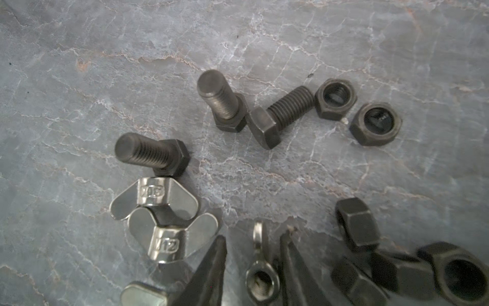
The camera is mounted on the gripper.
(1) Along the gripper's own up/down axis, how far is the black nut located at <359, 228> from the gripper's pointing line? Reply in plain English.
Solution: Aligning the fingers with the black nut located at <359, 228>, as seen in the wrist camera, takes a vertical move of 0.023 meters up.
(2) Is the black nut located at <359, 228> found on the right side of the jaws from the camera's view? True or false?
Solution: True
